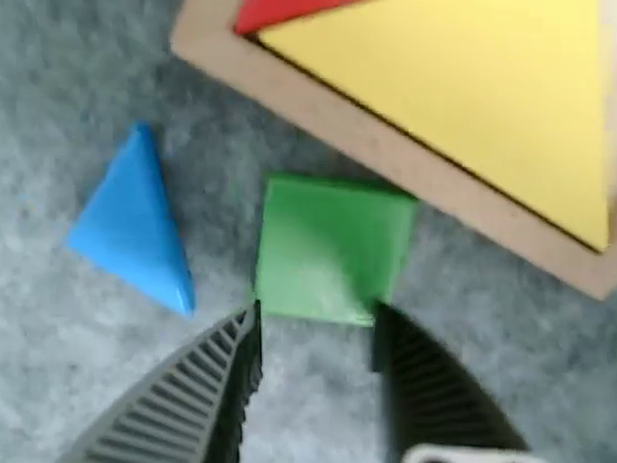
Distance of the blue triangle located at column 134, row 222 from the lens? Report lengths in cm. Around 11.2 centimetres
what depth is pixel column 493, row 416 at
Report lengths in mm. Around 84 millimetres
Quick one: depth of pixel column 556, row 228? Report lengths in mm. Around 117 millimetres
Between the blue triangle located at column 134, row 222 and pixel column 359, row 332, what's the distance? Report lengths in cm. Around 6.5 centimetres
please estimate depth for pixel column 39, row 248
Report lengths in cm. Around 12.2 centimetres
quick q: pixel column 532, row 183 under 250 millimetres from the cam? Yes
